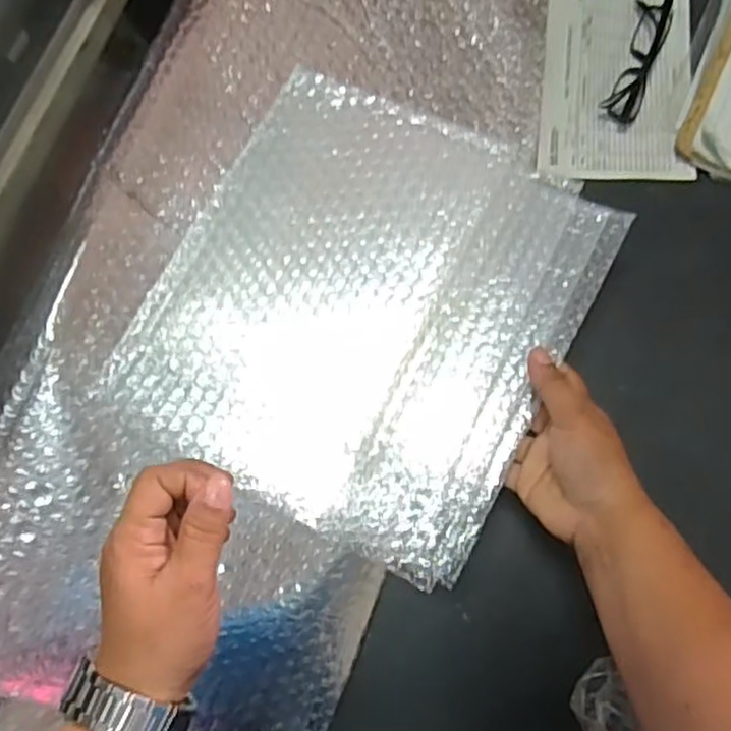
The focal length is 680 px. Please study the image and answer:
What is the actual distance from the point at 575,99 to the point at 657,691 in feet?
1.582

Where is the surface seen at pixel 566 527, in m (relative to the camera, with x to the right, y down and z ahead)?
(0.122, 0.098, 0.410)

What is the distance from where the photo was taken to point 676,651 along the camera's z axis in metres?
0.325

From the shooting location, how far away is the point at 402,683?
52.4cm

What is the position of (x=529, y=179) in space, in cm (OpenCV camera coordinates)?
(12.2, -13.8, 50.3)

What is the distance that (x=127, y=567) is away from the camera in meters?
0.307

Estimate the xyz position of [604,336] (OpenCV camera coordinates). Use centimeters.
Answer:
(20.3, -2.5, 57.5)

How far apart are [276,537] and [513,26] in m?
0.471

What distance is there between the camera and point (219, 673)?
1.588ft

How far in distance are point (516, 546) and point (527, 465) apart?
0.102 meters

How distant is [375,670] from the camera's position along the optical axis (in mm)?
525

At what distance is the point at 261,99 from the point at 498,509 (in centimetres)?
37.1

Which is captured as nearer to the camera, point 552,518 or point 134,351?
point 552,518

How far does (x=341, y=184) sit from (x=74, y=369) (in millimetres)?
229

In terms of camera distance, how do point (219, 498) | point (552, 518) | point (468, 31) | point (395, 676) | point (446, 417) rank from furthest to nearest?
point (468, 31), point (395, 676), point (446, 417), point (552, 518), point (219, 498)

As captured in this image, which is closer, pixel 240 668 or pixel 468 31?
pixel 240 668

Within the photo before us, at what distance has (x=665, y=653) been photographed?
1.080 feet

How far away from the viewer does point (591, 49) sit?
60.7cm

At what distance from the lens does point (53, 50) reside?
1.282 feet

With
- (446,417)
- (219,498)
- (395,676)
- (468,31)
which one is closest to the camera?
(219,498)

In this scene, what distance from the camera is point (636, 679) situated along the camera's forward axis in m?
0.344

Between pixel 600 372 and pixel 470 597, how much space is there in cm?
21.5

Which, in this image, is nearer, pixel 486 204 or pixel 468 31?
pixel 486 204
